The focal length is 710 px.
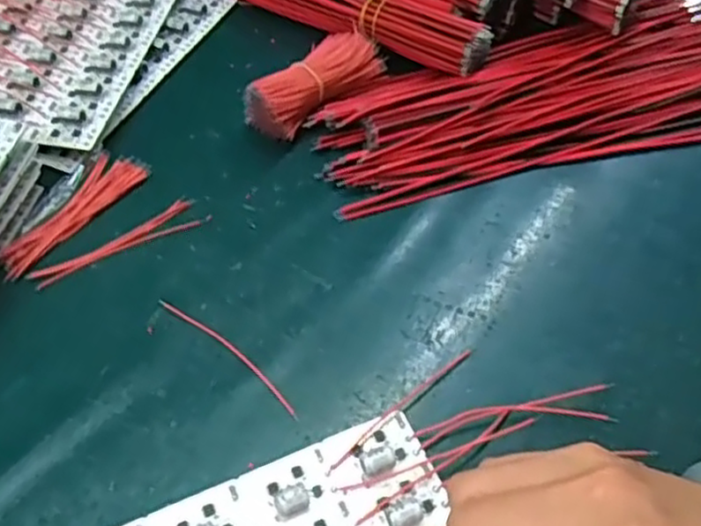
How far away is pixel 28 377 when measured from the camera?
1.106 feet

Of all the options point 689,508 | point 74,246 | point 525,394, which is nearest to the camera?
point 689,508

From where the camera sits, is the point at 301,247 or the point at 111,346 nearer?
the point at 111,346

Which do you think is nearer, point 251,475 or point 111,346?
point 251,475

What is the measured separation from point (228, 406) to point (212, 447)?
0.069 ft

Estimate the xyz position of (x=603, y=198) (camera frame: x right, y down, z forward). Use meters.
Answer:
(0.147, -0.038, 0.412)

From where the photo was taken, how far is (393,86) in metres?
0.46

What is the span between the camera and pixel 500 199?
0.42m

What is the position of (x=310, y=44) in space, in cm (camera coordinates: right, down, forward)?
(-2.8, -15.4, 49.9)

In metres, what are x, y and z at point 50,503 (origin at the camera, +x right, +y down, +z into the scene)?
(-0.127, 0.102, 0.299)

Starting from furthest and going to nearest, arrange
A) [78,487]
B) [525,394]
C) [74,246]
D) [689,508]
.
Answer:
[74,246] > [525,394] > [78,487] > [689,508]

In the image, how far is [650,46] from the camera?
48.1 centimetres

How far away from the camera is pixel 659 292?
0.37 meters

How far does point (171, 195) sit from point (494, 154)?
195mm

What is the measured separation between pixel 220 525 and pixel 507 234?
217 mm

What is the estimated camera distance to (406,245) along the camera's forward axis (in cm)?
39.3

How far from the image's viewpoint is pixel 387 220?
404 mm

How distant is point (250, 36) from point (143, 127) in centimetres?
11.9

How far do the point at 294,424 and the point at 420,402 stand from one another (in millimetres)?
60

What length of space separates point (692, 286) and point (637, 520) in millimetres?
200

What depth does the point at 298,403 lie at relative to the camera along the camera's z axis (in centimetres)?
33.2

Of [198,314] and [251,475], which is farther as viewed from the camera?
[198,314]

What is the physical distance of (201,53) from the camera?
1.666 ft
